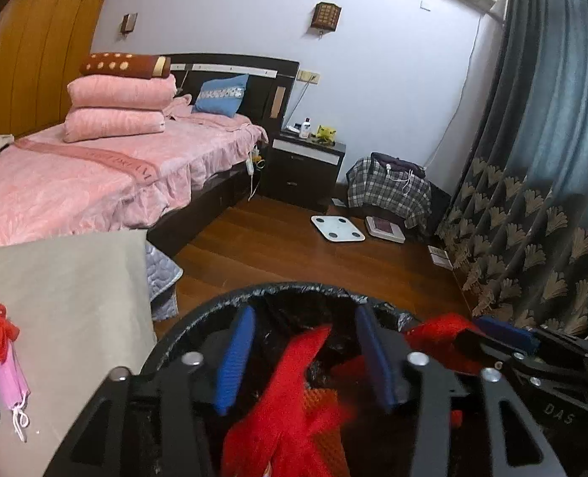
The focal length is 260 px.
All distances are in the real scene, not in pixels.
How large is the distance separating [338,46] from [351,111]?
558mm

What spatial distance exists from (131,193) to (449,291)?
164.5cm

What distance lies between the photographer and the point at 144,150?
92.2 centimetres

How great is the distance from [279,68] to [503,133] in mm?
1655

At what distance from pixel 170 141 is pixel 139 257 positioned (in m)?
0.941

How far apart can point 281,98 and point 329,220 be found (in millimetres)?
1016

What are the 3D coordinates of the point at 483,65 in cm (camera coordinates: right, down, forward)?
(146.3, -139.3, 126.5)

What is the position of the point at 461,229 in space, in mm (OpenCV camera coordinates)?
(1125, -70, 1481)

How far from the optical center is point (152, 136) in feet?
3.580

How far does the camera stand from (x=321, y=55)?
162.5 centimetres

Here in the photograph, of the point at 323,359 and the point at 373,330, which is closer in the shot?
the point at 373,330

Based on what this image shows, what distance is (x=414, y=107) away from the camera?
1.642 meters

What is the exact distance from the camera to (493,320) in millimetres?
149

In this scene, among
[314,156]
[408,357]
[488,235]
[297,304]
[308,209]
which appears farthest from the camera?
[308,209]

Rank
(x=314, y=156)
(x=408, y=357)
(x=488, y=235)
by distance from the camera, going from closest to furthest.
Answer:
(x=408, y=357) → (x=488, y=235) → (x=314, y=156)

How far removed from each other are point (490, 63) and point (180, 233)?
8.121 feet

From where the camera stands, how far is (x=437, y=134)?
1.682 metres

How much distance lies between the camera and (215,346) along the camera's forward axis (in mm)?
85

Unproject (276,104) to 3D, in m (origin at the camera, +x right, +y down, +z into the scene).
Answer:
(-0.147, -1.043, 1.812)

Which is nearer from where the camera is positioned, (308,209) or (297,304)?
(297,304)

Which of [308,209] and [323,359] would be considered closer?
[323,359]

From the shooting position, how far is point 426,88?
1550mm

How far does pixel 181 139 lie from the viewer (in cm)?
114.0
